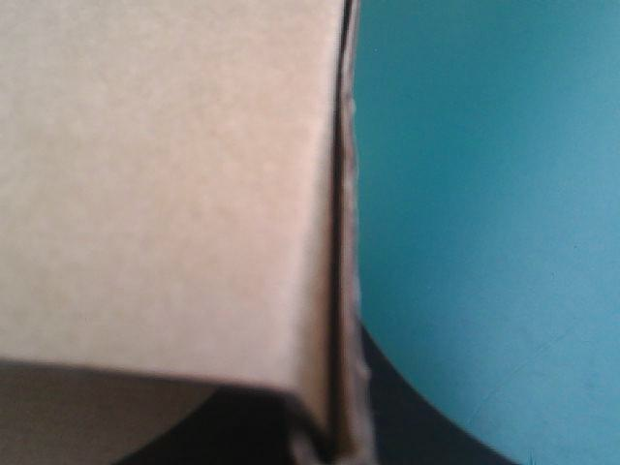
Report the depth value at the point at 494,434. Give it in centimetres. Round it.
19
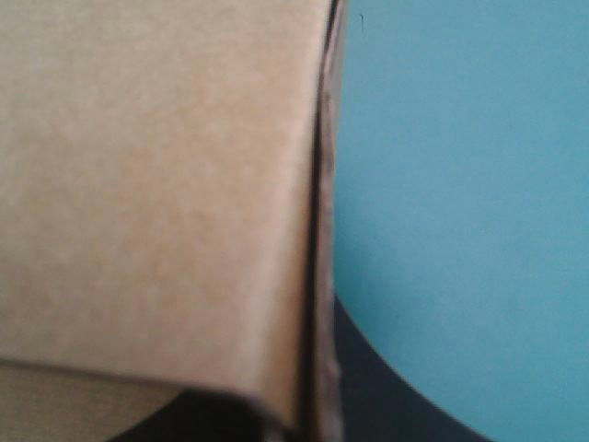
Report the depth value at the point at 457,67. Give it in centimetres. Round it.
27
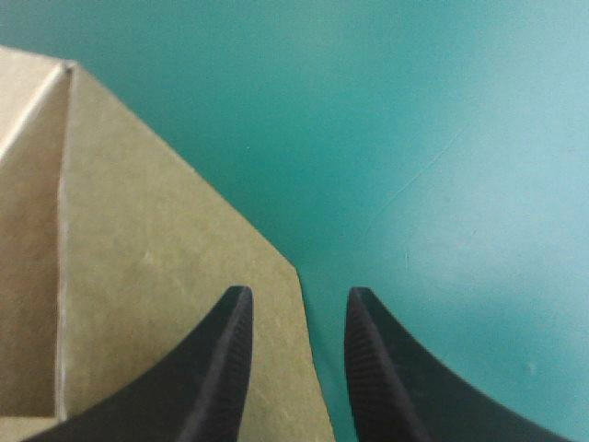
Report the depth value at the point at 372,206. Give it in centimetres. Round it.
26
